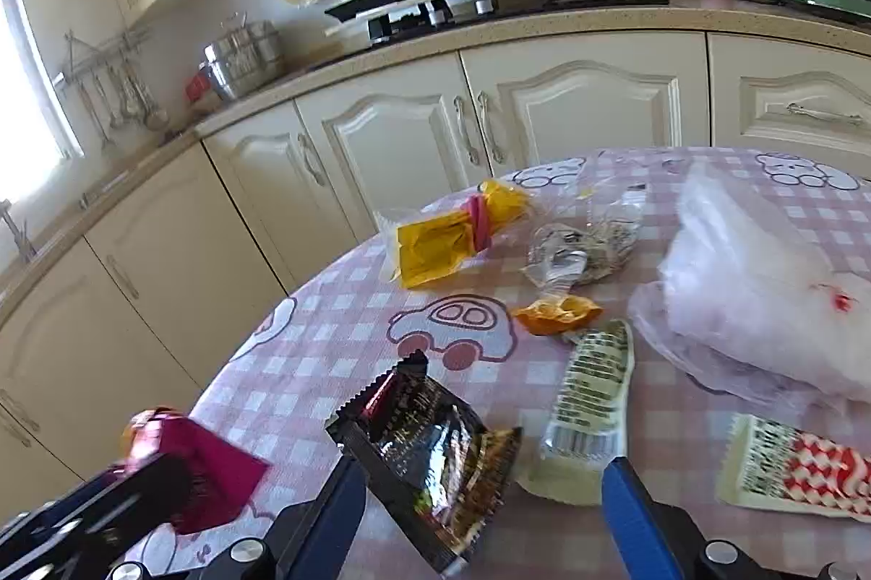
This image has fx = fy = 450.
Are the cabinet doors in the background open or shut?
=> The cabinet doors are shut.
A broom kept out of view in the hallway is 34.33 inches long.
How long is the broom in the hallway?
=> 34.33 inches
the black snack wrapper at 433,452, width
Answer in inches. Just the number.
=> 1.7
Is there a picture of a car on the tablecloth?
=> Yes, there is.
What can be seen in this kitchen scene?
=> A table with a checked cloth, several wrappers, a white plastic bag, cabinets, a metal pot and hanging utensils.
